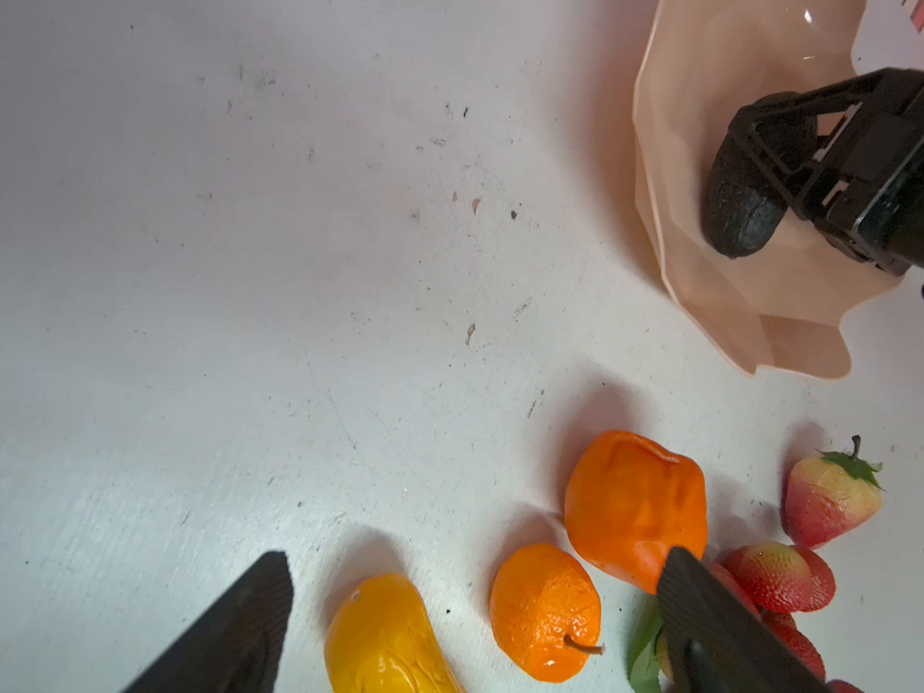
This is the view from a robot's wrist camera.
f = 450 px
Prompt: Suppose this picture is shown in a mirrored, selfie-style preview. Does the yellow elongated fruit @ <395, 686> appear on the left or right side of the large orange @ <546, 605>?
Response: right

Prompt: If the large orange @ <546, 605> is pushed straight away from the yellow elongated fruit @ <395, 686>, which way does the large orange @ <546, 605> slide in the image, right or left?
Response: right

